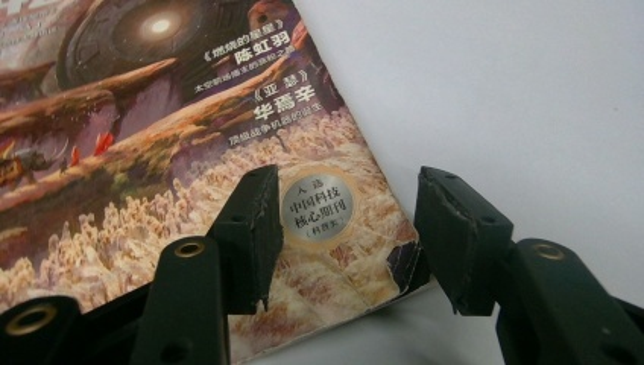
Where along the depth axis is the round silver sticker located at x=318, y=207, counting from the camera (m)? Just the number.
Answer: 0.111
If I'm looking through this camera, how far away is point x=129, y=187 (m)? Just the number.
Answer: 0.121
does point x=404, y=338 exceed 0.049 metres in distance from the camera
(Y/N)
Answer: Y
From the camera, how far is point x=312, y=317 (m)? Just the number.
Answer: 0.095
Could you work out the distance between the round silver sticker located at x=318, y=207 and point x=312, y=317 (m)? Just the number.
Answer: 0.034
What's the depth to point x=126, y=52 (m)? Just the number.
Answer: 0.158
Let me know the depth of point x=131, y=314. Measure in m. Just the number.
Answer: 0.064
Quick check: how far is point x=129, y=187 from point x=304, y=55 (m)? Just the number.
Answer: 0.089
